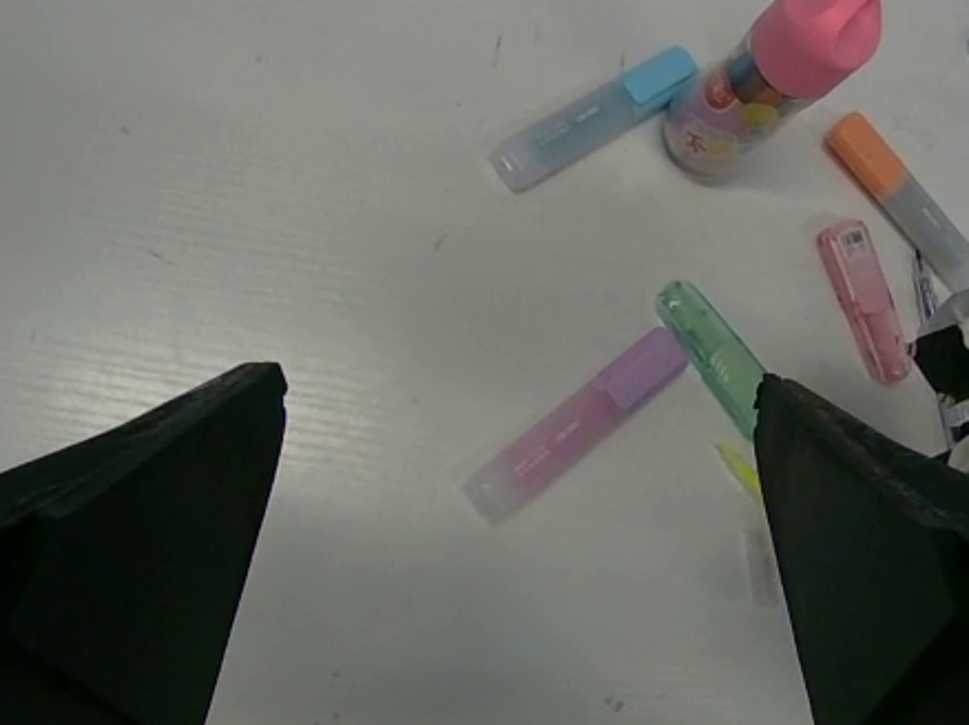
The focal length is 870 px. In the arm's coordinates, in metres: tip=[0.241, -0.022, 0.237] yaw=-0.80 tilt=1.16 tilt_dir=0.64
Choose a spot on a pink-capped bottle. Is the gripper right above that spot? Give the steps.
Pink-capped bottle: pixel (821, 29)
Where the gripper would land: (377, 468)
Gap right in the picture ≈ 0.136 m
Gap up in the picture ≈ 0.152 m
Picture right, in the arm's axes = (cos(yaw), sin(yaw)) = (cos(-0.80), sin(-0.80)) = (0.697, -0.717)
Picture up, in the arm's axes = (-sin(yaw), cos(yaw)) = (0.717, 0.697)
Move = gap right · picture right + gap up · picture up = 0.136 · (0.697, -0.717) + 0.152 · (0.717, 0.697) = (0.204, 0.008) m
New position = tip + move = (0.241, -0.022) + (0.204, 0.008) = (0.445, -0.014) m
Length of the move = √(0.204² + 0.008²) = 0.204 m
Lined up (within 0.02 m)? 0.204 ≥ 0.02, so no
